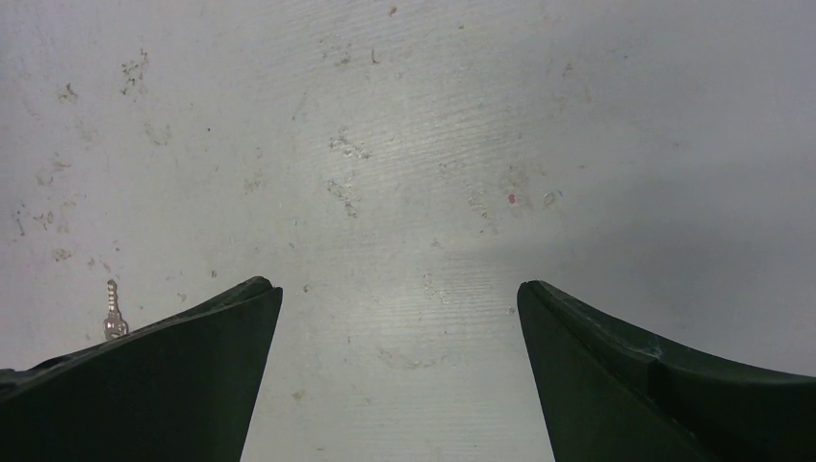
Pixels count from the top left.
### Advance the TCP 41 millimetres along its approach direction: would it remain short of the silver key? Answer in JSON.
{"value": true}

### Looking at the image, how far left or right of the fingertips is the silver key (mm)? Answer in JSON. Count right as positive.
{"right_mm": -239}

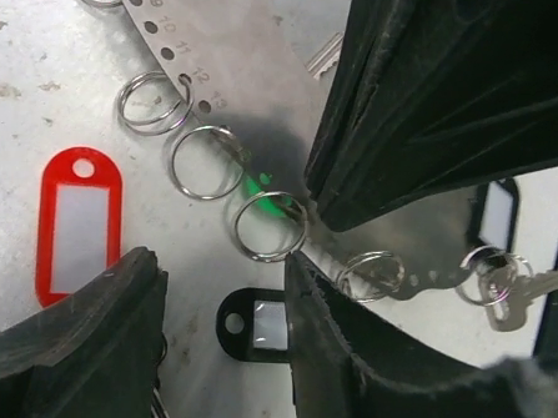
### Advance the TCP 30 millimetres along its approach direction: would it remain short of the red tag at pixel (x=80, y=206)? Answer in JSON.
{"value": false}

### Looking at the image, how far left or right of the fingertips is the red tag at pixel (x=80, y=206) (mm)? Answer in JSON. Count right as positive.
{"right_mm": -39}

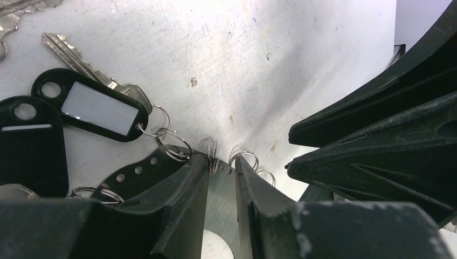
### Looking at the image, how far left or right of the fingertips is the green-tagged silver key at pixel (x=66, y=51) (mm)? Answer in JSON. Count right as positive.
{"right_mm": -61}

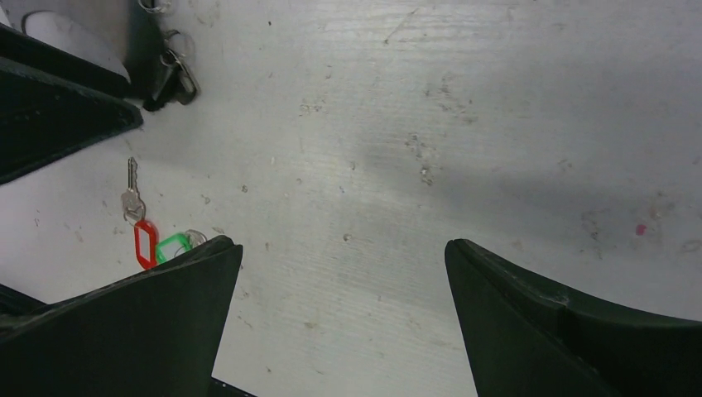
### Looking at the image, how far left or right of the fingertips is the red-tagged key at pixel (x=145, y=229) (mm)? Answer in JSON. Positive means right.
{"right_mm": -163}

